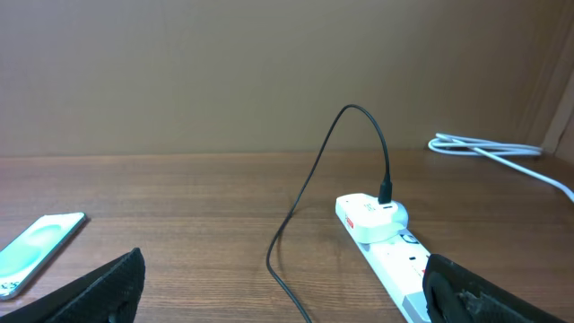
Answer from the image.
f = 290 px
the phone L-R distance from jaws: left by 321 mm
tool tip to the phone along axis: 213 mm
